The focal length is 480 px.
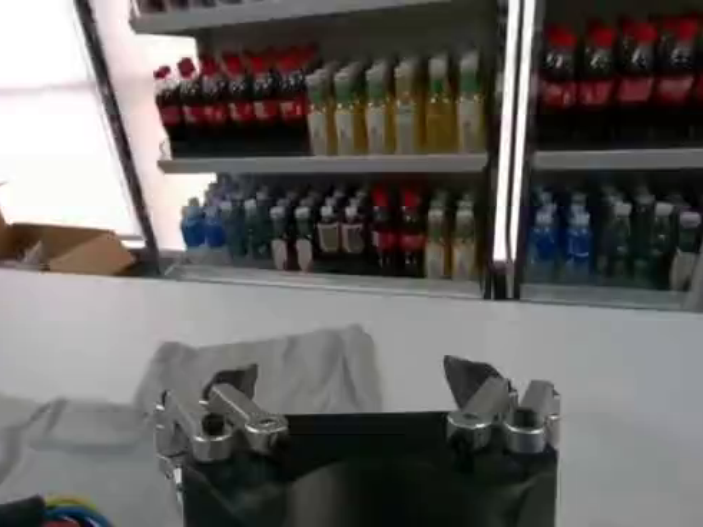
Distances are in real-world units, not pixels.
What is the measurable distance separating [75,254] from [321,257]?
127.9 centimetres

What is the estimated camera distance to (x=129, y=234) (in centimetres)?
231.4

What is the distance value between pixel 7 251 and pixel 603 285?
2.63 meters

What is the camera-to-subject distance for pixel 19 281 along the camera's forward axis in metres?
0.55

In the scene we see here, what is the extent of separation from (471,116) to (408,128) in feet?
0.47

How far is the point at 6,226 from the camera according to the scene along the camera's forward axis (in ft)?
7.75

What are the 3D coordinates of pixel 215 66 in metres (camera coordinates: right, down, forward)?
(-0.360, -0.518, 1.249)

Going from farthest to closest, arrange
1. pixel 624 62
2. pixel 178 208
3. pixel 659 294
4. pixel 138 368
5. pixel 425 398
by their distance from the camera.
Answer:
pixel 178 208 > pixel 659 294 > pixel 624 62 > pixel 138 368 > pixel 425 398

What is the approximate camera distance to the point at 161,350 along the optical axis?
400 mm

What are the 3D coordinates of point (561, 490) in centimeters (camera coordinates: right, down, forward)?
(11.5, 12.4, 25.6)

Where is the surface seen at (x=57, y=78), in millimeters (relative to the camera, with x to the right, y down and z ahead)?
(-1287, -810, 2045)

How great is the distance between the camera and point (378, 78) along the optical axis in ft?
3.60

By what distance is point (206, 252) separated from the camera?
1.41 meters

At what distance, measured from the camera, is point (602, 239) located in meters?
1.09

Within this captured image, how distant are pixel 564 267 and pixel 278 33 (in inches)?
40.46

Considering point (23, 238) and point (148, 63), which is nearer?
point (148, 63)

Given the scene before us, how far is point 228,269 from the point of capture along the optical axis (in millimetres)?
1379

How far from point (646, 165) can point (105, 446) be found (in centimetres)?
107.6

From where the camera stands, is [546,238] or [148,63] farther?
[148,63]

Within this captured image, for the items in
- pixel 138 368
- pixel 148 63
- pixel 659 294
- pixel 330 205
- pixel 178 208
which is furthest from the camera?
pixel 178 208

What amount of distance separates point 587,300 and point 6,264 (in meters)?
2.29

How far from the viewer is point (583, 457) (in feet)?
0.90

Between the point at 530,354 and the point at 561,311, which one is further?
the point at 561,311
